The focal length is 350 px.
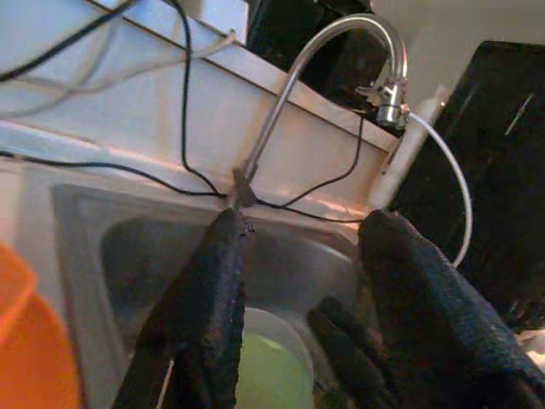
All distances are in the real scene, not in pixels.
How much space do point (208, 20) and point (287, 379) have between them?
0.458 m

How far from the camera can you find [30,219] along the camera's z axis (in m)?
0.331

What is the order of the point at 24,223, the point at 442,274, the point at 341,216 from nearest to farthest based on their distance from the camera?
the point at 442,274
the point at 24,223
the point at 341,216

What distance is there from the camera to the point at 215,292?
66 mm

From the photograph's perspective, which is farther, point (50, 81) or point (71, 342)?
point (50, 81)

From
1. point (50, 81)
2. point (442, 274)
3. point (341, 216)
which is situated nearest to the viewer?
point (442, 274)

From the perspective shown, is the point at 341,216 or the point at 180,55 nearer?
the point at 180,55

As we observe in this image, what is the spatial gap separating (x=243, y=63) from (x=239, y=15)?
6.8 centimetres

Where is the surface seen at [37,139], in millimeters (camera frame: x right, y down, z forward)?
(-290, -81, 422)

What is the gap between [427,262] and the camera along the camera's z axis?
7.0 centimetres

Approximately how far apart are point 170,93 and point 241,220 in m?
0.441

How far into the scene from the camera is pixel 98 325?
9.74 inches

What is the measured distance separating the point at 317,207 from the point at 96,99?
0.495 m

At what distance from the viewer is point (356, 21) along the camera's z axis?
1.427 ft

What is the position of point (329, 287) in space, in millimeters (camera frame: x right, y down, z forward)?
(108, 159, 661)

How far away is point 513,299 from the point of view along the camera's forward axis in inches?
21.17

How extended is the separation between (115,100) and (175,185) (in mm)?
150

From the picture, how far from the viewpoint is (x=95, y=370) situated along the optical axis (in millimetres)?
213

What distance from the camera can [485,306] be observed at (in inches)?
2.40

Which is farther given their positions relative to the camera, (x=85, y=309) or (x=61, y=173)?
(x=61, y=173)

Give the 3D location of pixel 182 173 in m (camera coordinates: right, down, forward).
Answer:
(-0.144, -0.050, 0.547)

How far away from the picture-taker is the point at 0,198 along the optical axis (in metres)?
0.341

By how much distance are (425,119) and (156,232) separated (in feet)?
1.773
